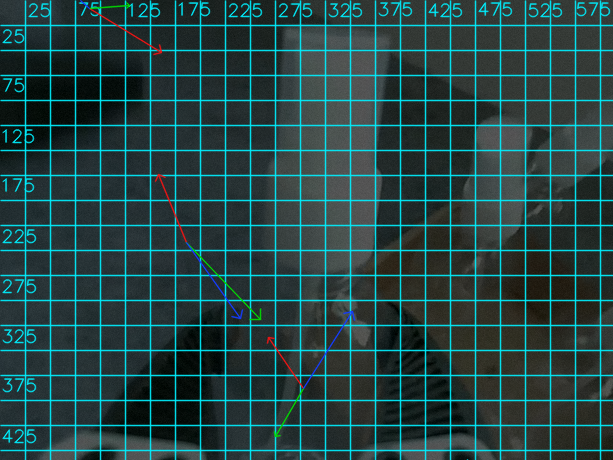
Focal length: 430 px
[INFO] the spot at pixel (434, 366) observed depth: 96 mm.
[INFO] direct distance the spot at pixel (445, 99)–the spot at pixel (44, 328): 372 mm.
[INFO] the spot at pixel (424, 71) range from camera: 443 mm.
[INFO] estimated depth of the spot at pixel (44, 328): 239 mm.
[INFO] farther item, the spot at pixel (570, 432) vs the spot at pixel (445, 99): The spot at pixel (445, 99).
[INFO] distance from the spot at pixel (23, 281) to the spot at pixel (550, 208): 291 mm.
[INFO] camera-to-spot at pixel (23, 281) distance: 255 mm.
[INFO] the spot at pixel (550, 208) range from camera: 207 mm.
